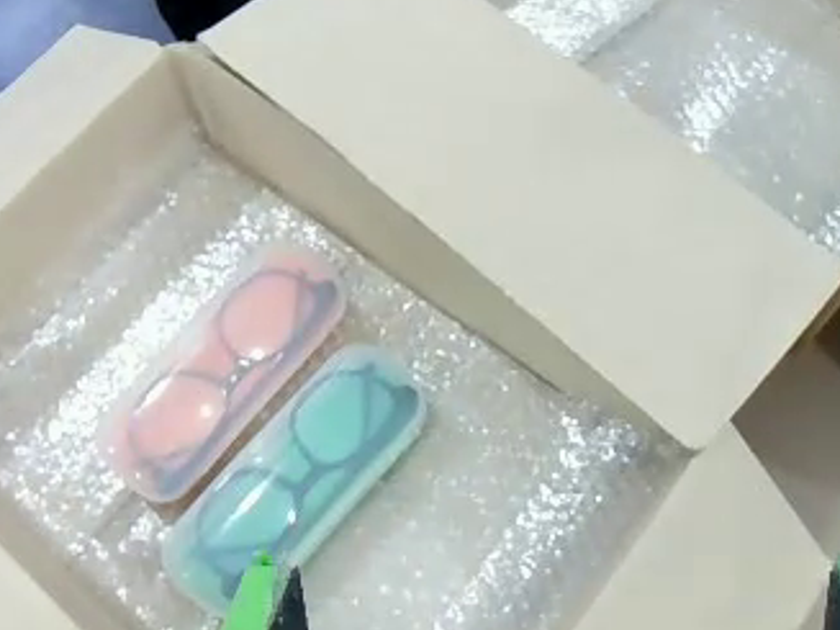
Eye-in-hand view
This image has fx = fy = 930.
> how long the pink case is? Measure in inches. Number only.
6.4
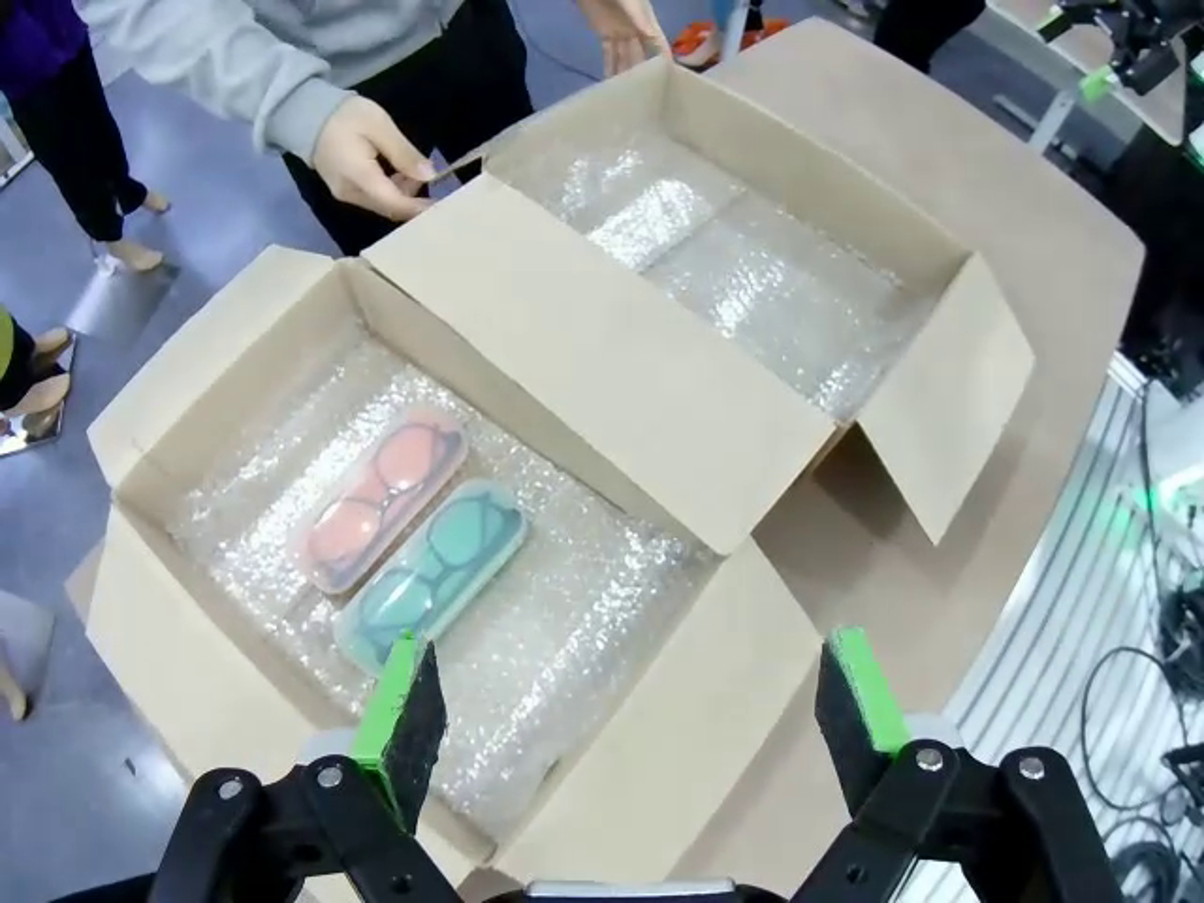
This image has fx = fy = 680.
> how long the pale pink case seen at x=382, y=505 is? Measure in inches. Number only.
6.3
